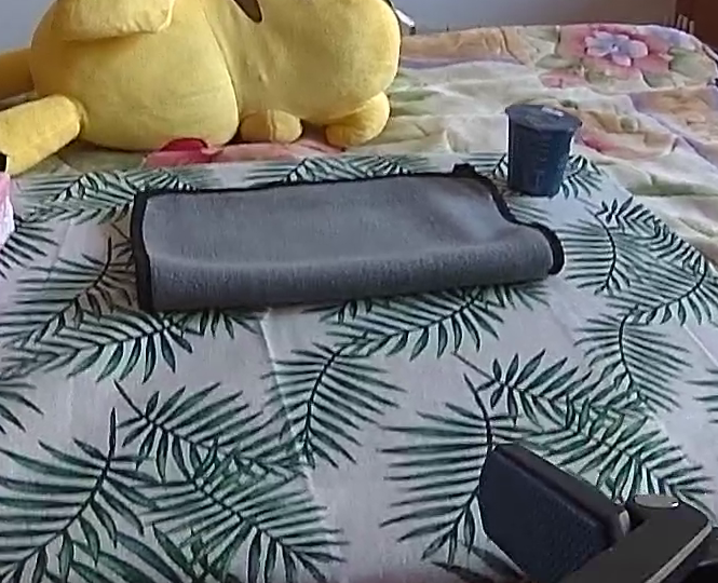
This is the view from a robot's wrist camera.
Question: how far away is point <199, 551> from the camera in this shot
Roughly is fine.
Answer: 0.31 m

Question: Guess how far point <557, 390> is from the lens. Roughly is fine.
Answer: 0.44 m

Question: Quick check: how far is point <269, 284> from point <559, 428>? Roughly is fine.
Answer: 0.19 m

Question: Pick the farther one: point <658, 208> or point <449, 351>.
Answer: point <658, 208>

Question: Estimate the distance that separates point <199, 551> and point <557, 390>. Roughly is fine.
Answer: 0.22 m

Question: the camera and point <559, 428> more than 0.7 m apart?
Answer: nope

